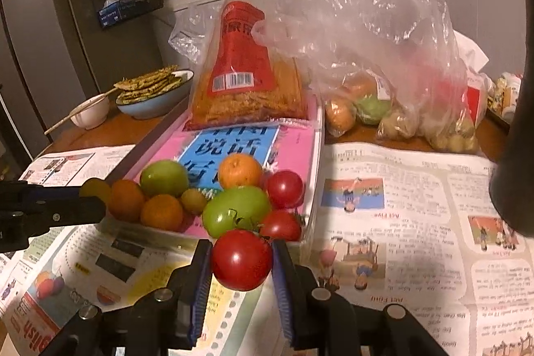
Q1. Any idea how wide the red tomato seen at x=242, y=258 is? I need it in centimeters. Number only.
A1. 2.8

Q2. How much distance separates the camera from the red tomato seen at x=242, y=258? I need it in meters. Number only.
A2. 0.106

